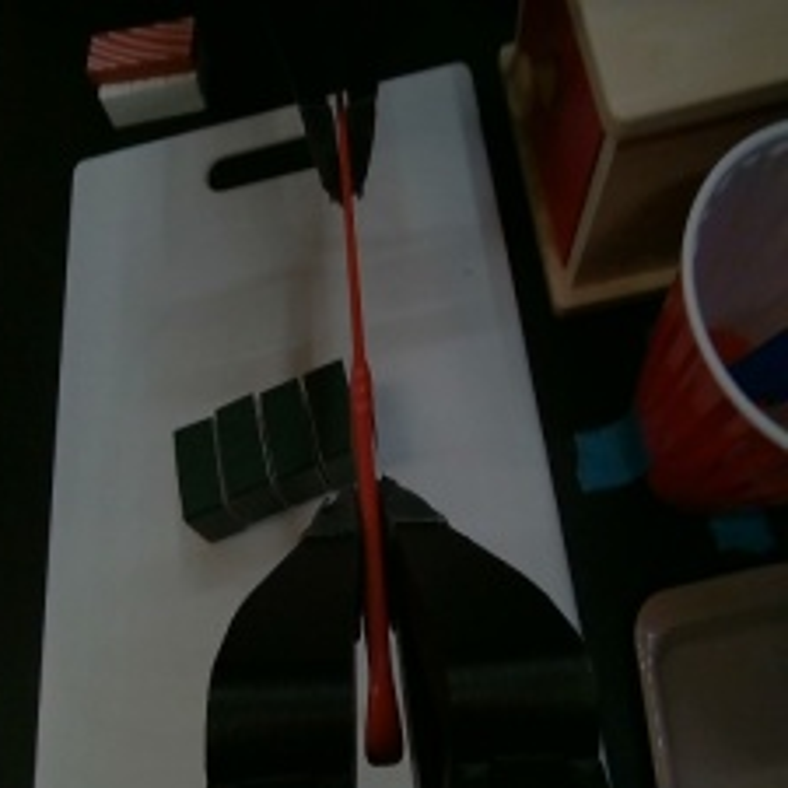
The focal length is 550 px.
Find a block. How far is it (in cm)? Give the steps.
Position in the image: (250, 492)
Edges: (220, 466), (264, 454)
Size in the image = √((264 - 220)² + (466 - 454)²) = 46 px
Actual size ≈ 2.1 cm
Distance = focal length × actual size / size in the image = 550 × 2.1 / 46 = 25.1 cm
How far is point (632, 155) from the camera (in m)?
0.219
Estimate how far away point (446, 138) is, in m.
0.330
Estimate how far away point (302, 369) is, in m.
0.299
